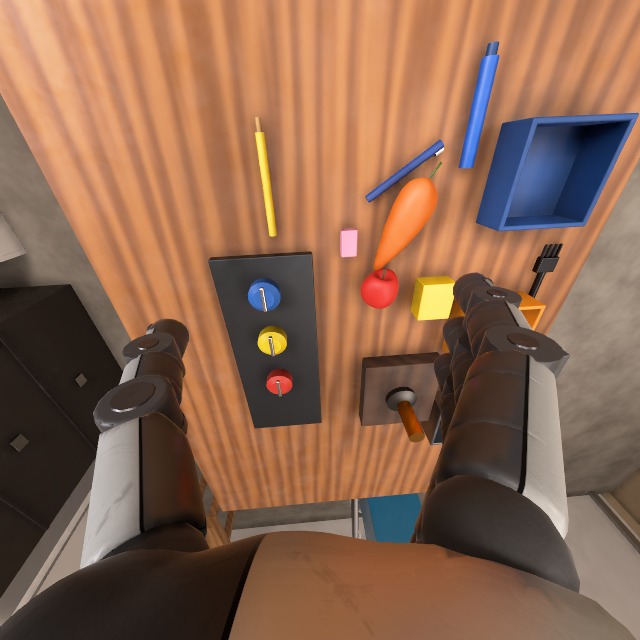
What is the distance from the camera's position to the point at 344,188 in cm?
32.2

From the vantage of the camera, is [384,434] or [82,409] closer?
[384,434]

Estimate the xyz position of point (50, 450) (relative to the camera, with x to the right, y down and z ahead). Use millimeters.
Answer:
(-1096, 531, 1054)

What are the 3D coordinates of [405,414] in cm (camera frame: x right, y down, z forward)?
(14.7, 16.2, 44.5)

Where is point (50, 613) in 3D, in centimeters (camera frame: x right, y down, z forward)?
(-3.2, 3.5, 3.1)

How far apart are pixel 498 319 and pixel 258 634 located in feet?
0.291

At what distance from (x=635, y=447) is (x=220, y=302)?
376.6 cm

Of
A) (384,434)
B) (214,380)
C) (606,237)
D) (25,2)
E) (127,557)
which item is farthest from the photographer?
(606,237)

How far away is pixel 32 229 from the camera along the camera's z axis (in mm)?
1064

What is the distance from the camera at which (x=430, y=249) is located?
1.218 feet

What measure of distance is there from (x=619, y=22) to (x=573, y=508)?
13.170 ft

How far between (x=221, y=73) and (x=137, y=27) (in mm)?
76

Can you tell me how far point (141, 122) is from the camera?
0.903 ft

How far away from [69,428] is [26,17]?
4.747ft

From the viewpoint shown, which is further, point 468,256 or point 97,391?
point 97,391

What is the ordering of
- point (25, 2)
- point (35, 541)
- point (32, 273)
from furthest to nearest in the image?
1. point (32, 273)
2. point (35, 541)
3. point (25, 2)

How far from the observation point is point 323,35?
250 mm

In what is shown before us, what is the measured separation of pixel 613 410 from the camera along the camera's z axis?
2.013 meters

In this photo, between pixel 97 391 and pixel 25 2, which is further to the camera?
pixel 97 391

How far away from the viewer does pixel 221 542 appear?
60.08 inches

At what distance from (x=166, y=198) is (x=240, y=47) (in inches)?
6.77

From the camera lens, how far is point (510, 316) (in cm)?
8.1

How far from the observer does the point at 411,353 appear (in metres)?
0.473
